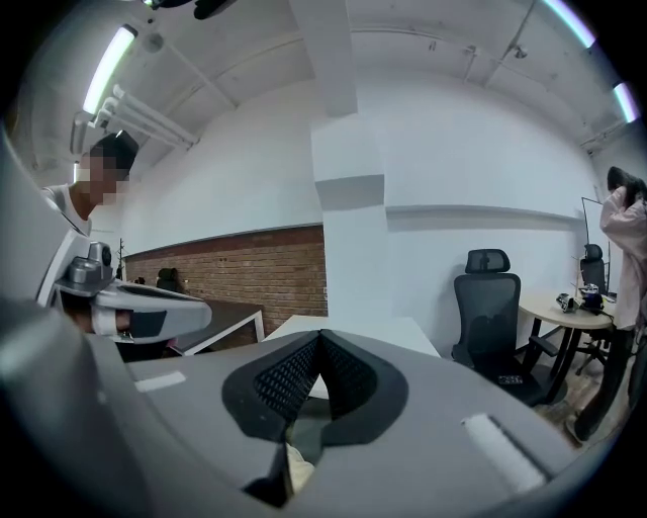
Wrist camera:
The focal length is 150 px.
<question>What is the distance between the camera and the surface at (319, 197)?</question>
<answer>Roughly 925 mm from the viewpoint.</answer>
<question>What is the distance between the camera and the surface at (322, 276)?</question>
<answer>Roughly 1195 mm from the viewpoint.</answer>
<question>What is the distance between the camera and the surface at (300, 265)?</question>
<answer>Roughly 1229 mm from the viewpoint.</answer>
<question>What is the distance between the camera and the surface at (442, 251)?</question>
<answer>Roughly 1001 mm from the viewpoint.</answer>
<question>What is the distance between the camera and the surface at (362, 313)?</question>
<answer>Roughly 941 mm from the viewpoint.</answer>
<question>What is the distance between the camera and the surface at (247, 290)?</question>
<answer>Roughly 1331 mm from the viewpoint.</answer>
